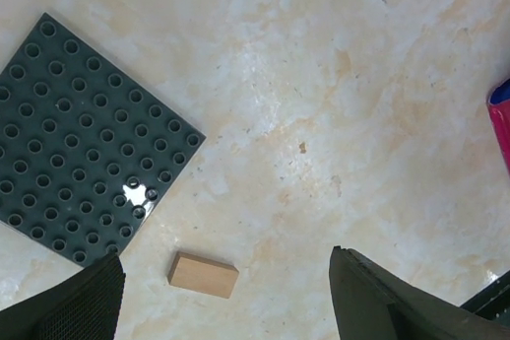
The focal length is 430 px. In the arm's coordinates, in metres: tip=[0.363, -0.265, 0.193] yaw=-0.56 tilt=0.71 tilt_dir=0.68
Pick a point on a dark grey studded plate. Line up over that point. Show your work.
Dark grey studded plate: at (72, 150)
Going straight down, the gripper lands at: (168, 187)
Gap right in the image ≈ -0.063 m
Gap up in the image ≈ 0.028 m
Image right, in the arm's axes = (cos(yaw), sin(yaw)) = (cos(-0.56), sin(-0.56)) = (0.847, -0.531)
Image up, in the arm's axes = (-sin(yaw), cos(yaw)) = (0.531, 0.847)
Move = gap right · image right + gap up · image up = -0.063 · (0.847, -0.531) + 0.028 · (0.531, 0.847) = (-0.038, 0.057) m
Goal = tip + move = (0.363, -0.265) + (-0.038, 0.057) = (0.325, -0.208) m
Length of the move = √((-0.038)² + 0.057²) = 0.069 m
Lined up before moving (within 0.02 m)? 0.069 ≥ 0.02, so no
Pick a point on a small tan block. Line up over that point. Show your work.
Small tan block: at (199, 274)
Going straight down, the gripper lands at: (168, 187)
Gap right in the image ≈ 0.022 m
Gap up in the image ≈ -0.069 m
Image right, in the arm's axes = (cos(yaw), sin(yaw)) = (cos(-0.56), sin(-0.56)) = (0.847, -0.531)
Image up, in the arm's axes = (-sin(yaw), cos(yaw)) = (0.531, 0.847)
Move = gap right · image right + gap up · image up = 0.022 · (0.847, -0.531) + (-0.069) · (0.531, 0.847) = (-0.018, -0.070) m
Goal = tip + move = (0.363, -0.265) + (-0.018, -0.070) = (0.345, -0.335) m
Length of the move = √((-0.018)² + (-0.070)²) = 0.072 m
Lined up before moving (within 0.02 m)? 0.072 ≥ 0.02, so no
